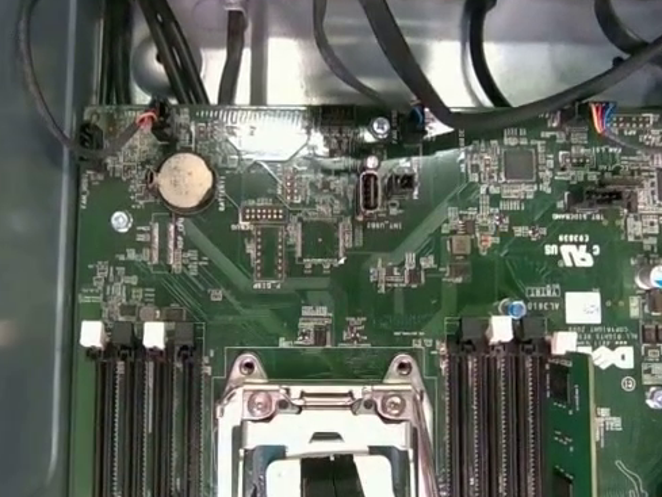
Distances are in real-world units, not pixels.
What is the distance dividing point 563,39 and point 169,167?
0.166 meters

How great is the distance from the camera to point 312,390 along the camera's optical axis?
0.185m

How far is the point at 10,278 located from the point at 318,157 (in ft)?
0.361

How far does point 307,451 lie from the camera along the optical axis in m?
0.180

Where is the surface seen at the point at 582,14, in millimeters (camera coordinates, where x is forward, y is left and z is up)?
(228, -103, 96)

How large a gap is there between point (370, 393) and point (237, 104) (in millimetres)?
115

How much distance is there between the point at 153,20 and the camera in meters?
0.208

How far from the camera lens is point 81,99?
197 mm

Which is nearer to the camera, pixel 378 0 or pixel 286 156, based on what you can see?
pixel 378 0

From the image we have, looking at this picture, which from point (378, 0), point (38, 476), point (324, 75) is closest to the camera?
point (378, 0)

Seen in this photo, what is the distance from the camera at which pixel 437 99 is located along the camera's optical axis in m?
0.175

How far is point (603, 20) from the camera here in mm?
200

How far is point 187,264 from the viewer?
0.629ft

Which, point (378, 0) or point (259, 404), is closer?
point (378, 0)

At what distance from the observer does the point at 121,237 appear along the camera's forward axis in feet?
0.627

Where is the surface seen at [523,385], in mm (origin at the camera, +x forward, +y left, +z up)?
(190, -67, -48)

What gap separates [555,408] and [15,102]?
19.6 centimetres

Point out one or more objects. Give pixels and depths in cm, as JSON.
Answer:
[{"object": "cover", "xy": [322, 439], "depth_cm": 18.1}]
